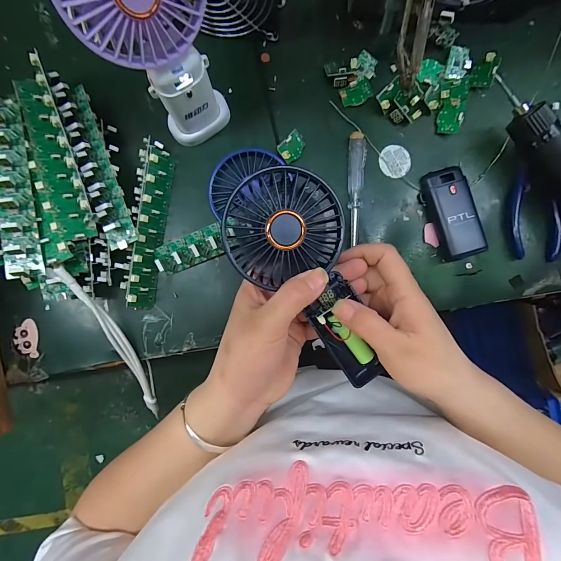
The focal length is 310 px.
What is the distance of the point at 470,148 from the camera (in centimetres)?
33.5

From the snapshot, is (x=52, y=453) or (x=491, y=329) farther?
(x=52, y=453)

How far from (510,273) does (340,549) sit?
309mm

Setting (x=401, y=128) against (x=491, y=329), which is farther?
(x=491, y=329)

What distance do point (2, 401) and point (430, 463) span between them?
0.39 meters

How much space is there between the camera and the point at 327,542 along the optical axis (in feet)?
0.56

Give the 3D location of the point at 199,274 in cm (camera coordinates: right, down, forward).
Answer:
(-8.4, -0.6, 33.0)

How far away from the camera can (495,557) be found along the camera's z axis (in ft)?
0.54

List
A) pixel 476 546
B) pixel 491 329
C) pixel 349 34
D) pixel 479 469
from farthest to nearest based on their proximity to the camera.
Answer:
pixel 491 329 > pixel 349 34 > pixel 479 469 > pixel 476 546

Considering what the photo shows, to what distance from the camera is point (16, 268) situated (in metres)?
0.28

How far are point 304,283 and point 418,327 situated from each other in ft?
0.29

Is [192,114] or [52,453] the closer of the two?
[192,114]

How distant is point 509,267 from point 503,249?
2.1 cm

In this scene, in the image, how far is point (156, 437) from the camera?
26.7 centimetres

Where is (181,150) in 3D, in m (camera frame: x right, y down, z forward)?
(-0.103, -0.136, 0.330)

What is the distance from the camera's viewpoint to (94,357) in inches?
12.94

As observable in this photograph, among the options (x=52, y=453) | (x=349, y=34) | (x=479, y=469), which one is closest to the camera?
(x=479, y=469)

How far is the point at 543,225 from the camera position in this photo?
1.096 feet

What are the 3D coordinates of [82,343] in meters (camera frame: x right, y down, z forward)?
(-0.206, 0.065, 0.328)

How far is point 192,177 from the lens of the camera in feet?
1.09

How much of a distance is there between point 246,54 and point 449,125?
22.1cm

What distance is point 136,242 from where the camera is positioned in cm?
30.4

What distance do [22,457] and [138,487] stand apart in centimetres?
116.3
